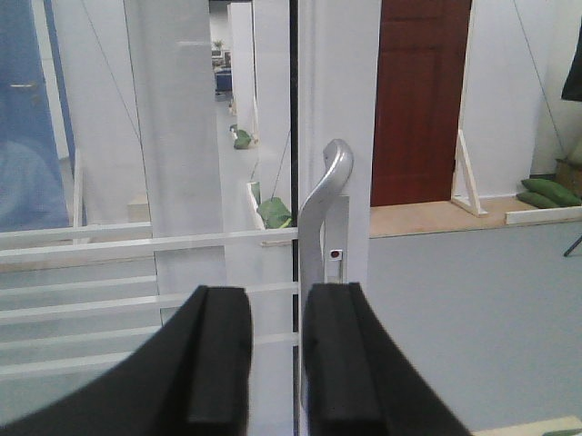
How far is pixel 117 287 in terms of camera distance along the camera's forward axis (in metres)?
0.537

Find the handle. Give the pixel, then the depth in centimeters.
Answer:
(326, 204), 50.6 centimeters

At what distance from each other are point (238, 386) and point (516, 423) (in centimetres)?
160.5

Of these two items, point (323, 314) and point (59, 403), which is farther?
point (323, 314)

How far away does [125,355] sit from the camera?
1.833 ft

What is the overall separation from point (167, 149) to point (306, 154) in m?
0.157

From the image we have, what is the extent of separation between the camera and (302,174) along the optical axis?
0.536 m

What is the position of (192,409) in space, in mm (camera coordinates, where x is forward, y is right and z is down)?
(77, -15, 36)

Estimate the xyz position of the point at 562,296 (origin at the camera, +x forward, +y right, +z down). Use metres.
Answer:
(2.049, 1.251, 0.444)

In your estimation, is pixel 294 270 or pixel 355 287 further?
pixel 294 270

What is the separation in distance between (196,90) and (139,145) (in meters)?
0.088

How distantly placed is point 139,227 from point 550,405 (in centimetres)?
149.0

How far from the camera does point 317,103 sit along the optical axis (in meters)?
0.490

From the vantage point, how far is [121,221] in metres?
0.515

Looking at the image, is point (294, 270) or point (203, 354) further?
point (294, 270)

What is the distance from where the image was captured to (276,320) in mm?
575

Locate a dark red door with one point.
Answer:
[423, 101]

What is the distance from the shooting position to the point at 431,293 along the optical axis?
2096 millimetres

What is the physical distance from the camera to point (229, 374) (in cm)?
8.4
